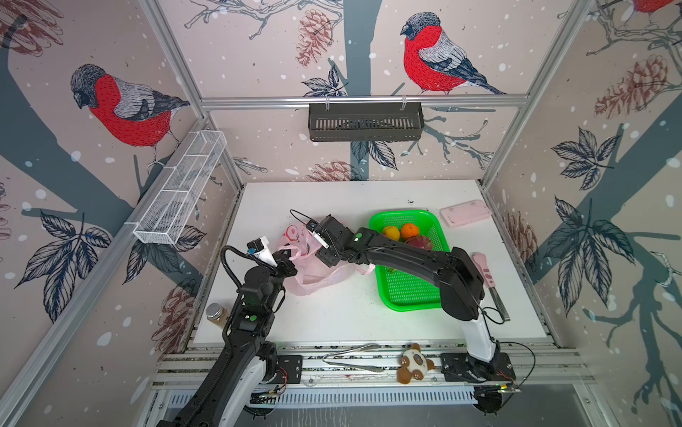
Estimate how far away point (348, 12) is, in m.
0.796
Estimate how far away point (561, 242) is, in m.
0.821
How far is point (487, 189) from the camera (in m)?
1.287
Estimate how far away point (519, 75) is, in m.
0.920
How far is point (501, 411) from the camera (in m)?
0.682
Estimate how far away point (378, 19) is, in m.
0.807
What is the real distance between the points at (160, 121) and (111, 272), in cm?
47.2
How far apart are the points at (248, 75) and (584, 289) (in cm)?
125.9
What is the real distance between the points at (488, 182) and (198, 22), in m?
1.320
